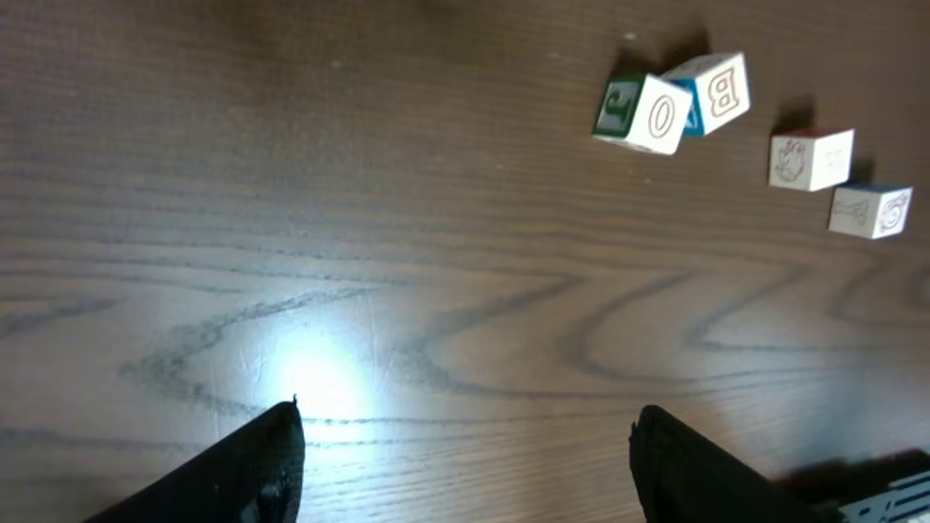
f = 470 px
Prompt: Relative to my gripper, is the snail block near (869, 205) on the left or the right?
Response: right

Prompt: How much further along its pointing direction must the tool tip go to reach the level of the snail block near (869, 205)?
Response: 8.6 in

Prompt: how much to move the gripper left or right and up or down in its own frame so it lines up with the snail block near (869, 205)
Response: 10.2 in right, 1.1 in down

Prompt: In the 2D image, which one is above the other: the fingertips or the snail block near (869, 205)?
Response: the snail block near (869, 205)

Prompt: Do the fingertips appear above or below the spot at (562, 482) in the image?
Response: above

